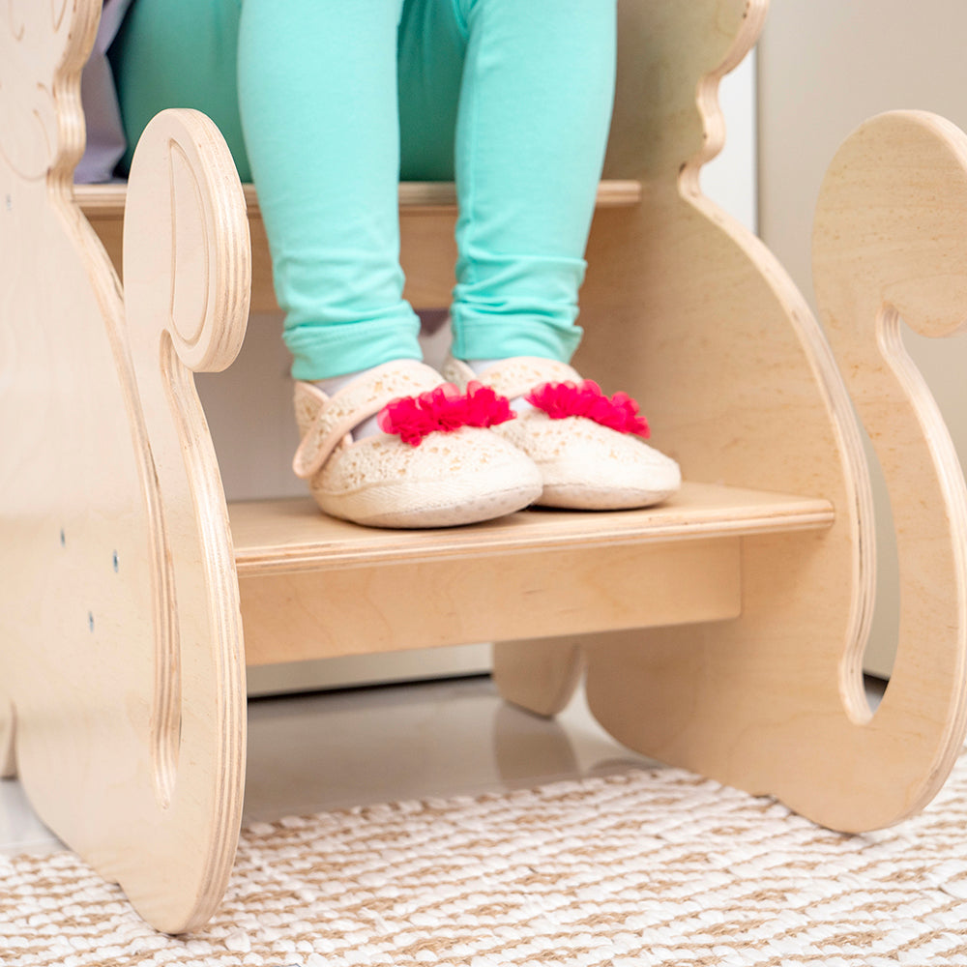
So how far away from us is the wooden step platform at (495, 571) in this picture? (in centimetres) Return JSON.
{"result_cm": 114.9}

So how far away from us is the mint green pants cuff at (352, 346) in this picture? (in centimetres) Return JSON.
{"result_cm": 103.0}

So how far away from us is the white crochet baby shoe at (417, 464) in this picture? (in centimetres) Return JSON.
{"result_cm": 98.0}

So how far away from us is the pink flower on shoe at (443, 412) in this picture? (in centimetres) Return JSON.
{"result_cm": 99.6}

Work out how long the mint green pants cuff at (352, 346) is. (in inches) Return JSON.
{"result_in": 2.8}

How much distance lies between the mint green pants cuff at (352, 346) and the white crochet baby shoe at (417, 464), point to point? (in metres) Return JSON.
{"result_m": 0.091}

